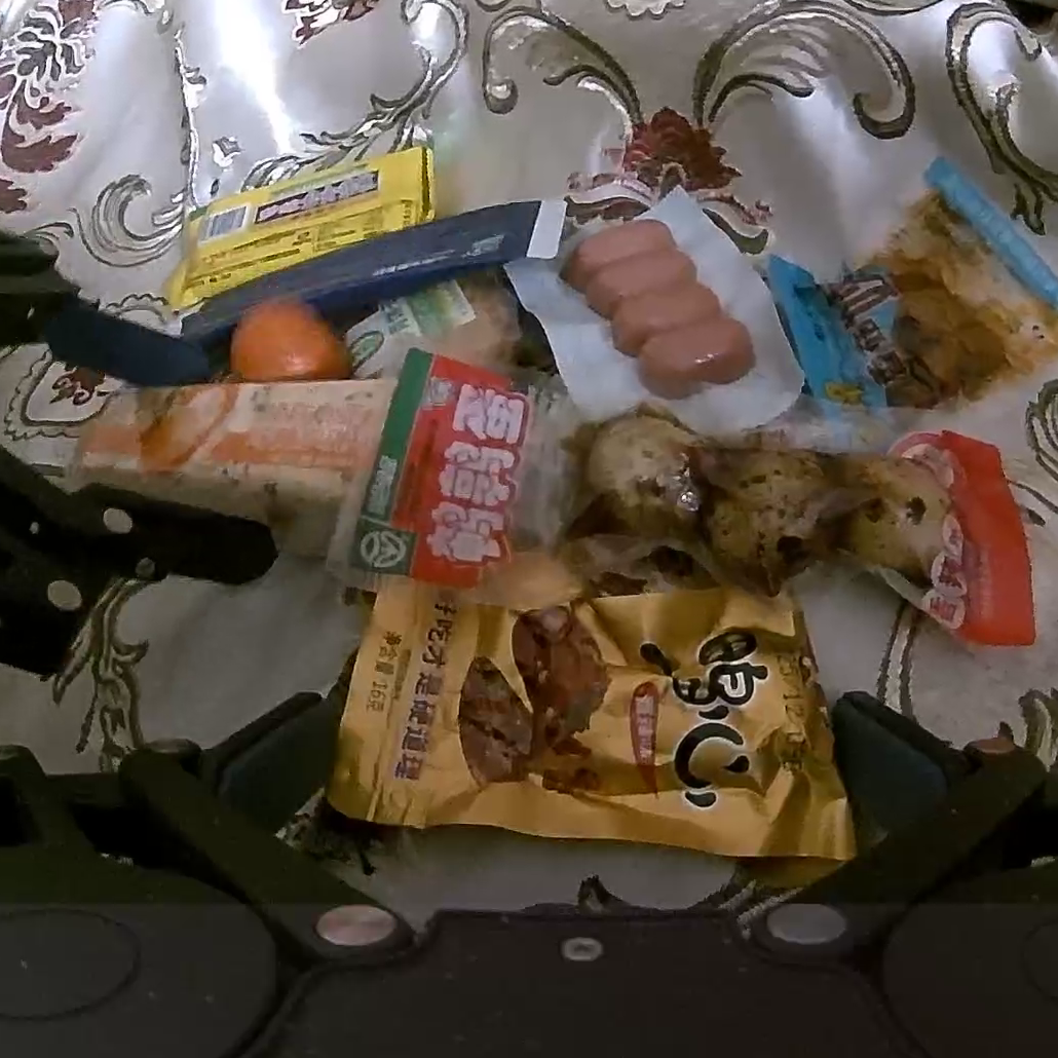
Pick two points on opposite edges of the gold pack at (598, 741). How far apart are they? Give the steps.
Physical size: about 4.8 cm
Edges: (589, 840), (612, 596)
Size in pixels = sqrt((612 - 589)^2 + (840 - 596)^2) = 245 px
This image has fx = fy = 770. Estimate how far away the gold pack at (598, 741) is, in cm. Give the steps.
Distance from the camera = focal length * physical size / size in pixels = 770 * 4.8 / 245 = 15.1 cm
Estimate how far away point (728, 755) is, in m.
0.133
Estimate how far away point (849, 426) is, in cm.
17.8
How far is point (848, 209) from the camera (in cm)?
20.6
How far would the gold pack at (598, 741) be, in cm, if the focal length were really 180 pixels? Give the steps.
Distance from the camera = focal length * physical size / size in pixels = 180 * 4.8 / 245 = 3.5 cm
